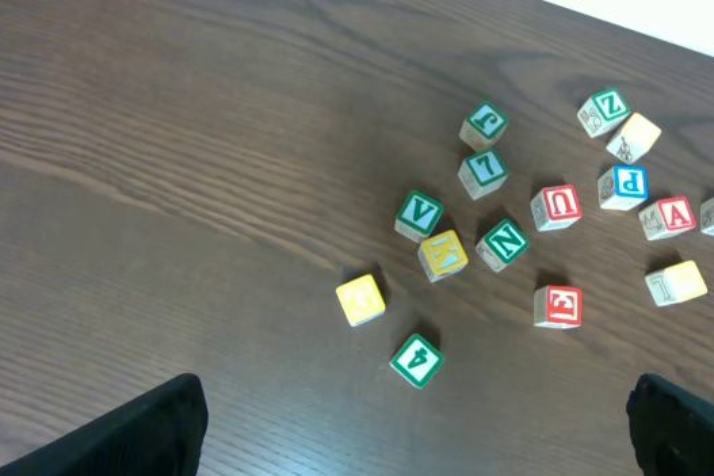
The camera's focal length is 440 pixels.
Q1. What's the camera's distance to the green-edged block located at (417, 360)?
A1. 13.0 inches

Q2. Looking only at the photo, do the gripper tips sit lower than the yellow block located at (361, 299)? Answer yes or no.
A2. yes

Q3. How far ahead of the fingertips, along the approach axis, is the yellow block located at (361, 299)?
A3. 8.5 inches

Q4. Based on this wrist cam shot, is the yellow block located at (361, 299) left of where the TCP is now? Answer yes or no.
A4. yes

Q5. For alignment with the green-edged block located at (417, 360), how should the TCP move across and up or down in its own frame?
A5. right: 0.1 inches and down: 5.9 inches

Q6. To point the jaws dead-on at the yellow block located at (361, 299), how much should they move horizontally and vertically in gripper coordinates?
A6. left: 1.6 inches and down: 4.5 inches

